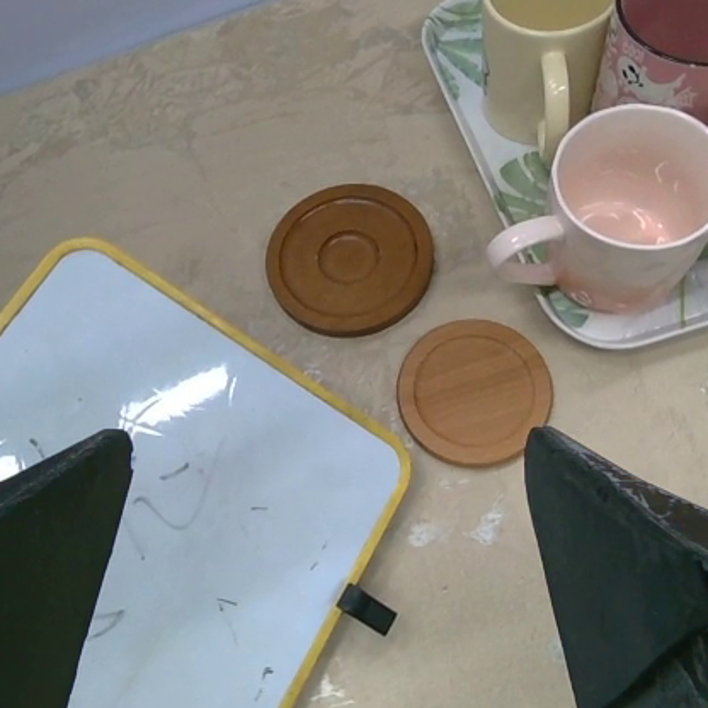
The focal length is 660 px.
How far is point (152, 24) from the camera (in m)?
0.564
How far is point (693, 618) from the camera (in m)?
0.074
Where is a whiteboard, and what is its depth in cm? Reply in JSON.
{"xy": [264, 496], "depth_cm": 32.4}
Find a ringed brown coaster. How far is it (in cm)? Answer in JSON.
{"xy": [351, 249], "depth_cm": 43.7}
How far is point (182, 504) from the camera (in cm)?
30.9
